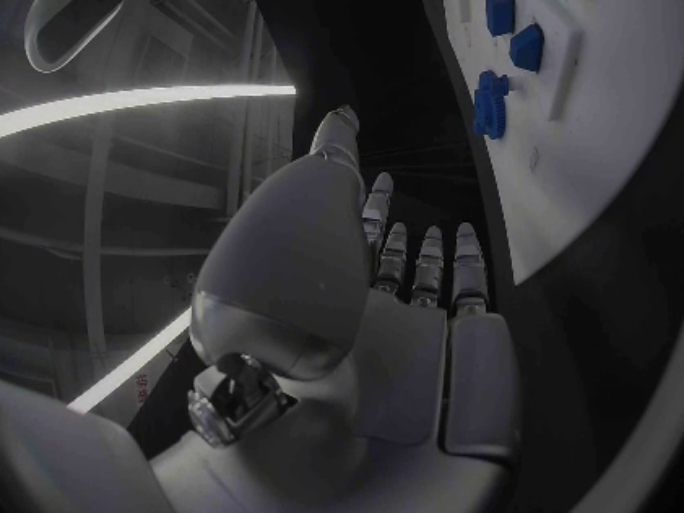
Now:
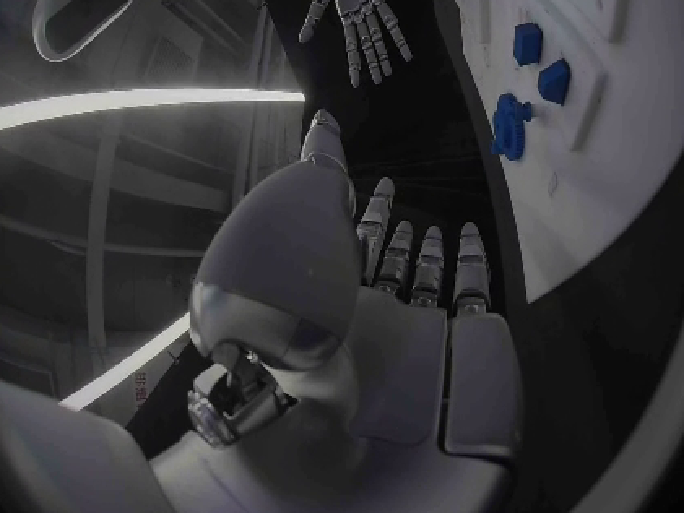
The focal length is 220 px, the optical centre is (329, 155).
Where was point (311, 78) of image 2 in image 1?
[301, 71]
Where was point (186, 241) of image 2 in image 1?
[181, 240]
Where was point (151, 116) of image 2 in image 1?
[143, 116]
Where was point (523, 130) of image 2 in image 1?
[504, 106]
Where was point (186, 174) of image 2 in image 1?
[179, 173]
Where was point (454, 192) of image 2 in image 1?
[446, 178]
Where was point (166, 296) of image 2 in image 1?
[164, 296]
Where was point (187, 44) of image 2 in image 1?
[177, 42]
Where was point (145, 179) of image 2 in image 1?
[139, 180]
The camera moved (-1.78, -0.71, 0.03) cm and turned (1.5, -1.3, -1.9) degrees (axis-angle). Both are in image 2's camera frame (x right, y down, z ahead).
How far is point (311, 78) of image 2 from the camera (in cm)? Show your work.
Match in image 1: (301, 71)
Lens distortion: too large to triangulate
Estimated depth ~ 155.8 cm
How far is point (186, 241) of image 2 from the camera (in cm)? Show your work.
Match in image 1: (181, 240)
Lens distortion: too large to triangulate
Estimated depth ~ 183.4 cm
